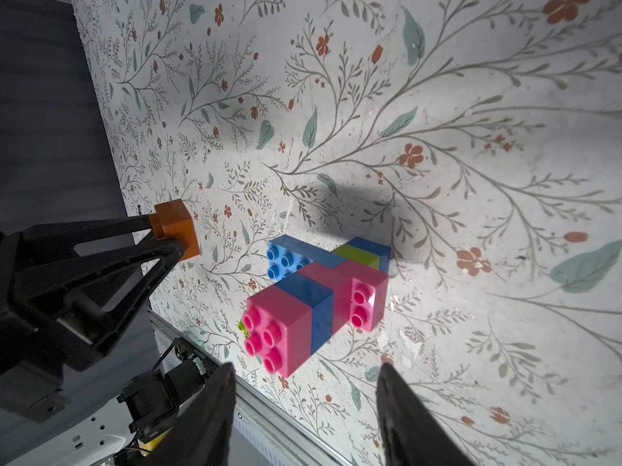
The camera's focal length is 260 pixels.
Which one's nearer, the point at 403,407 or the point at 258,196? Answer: Looks like the point at 403,407.
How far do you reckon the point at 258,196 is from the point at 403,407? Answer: About 252 mm.
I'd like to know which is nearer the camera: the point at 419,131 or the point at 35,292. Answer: The point at 35,292, it seems.
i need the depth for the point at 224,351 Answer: It's roughly 459 mm from the lens.
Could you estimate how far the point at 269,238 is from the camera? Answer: Close to 300 mm.
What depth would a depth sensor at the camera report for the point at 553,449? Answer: Approximately 168 mm.
